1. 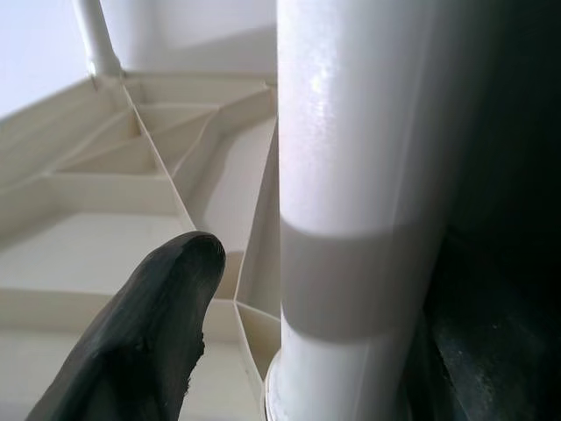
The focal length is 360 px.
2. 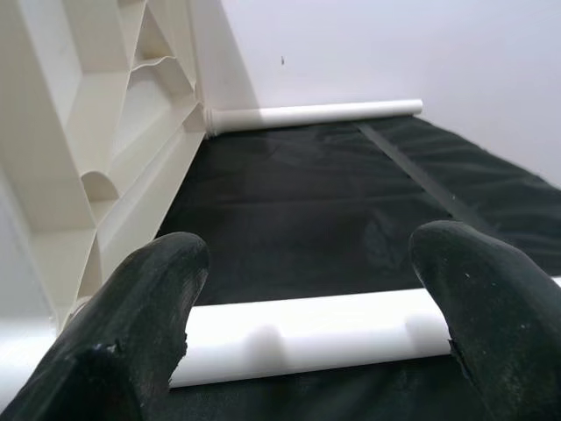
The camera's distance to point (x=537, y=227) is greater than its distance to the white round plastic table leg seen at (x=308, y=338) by 12.2cm.
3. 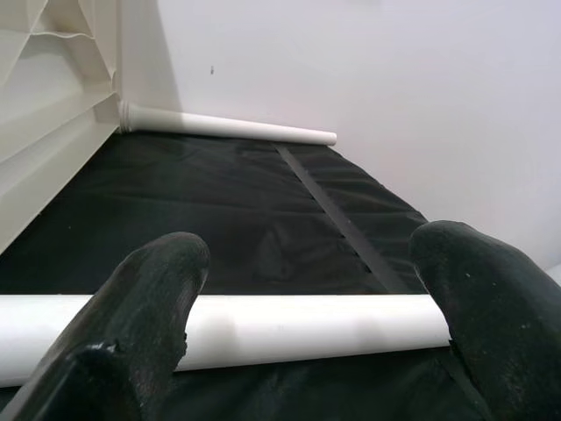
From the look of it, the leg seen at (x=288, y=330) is 19.2cm from the camera.
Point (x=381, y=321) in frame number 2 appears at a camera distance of 18.5cm.
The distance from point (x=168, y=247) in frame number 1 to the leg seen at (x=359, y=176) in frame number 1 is 4.6cm.
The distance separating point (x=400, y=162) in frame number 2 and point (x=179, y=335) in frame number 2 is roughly 41.4cm.
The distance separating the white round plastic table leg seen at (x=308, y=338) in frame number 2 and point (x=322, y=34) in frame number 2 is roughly 53.4cm.
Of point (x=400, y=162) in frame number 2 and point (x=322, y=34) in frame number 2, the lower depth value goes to point (x=400, y=162) in frame number 2.
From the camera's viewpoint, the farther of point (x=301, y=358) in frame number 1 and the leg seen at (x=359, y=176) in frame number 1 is point (x=301, y=358) in frame number 1.
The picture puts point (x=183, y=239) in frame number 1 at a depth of 8.5cm.
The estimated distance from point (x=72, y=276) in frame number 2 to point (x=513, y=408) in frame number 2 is 16.2cm.
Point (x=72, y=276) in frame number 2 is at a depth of 15.5cm.
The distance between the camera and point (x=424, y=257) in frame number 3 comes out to 9.3cm.
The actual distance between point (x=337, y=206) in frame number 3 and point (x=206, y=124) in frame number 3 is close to 30.9cm.
